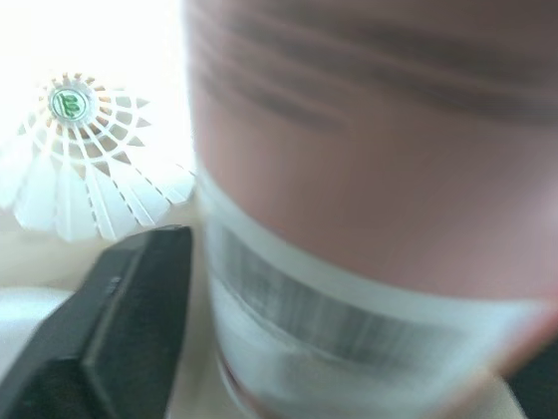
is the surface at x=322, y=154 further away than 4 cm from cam yes
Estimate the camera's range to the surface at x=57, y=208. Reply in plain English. Maybe 11.5 cm.
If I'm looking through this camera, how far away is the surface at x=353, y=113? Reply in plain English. Depth: 6.2 cm.
